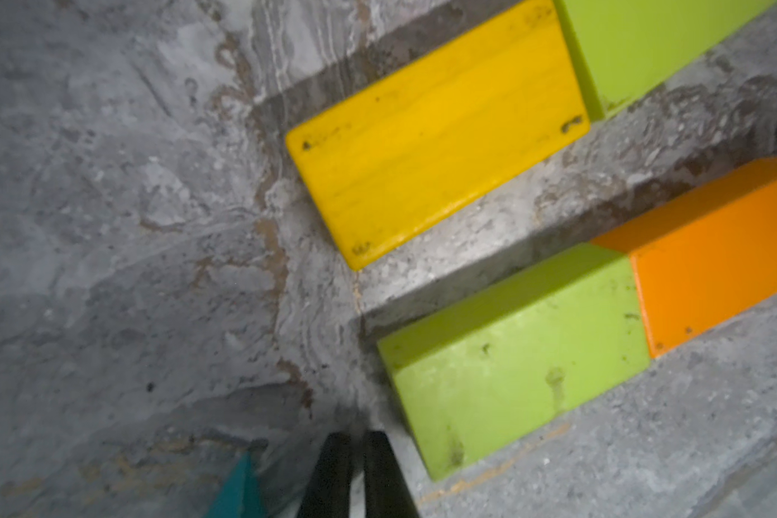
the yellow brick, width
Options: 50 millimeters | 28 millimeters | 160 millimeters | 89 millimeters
28 millimeters
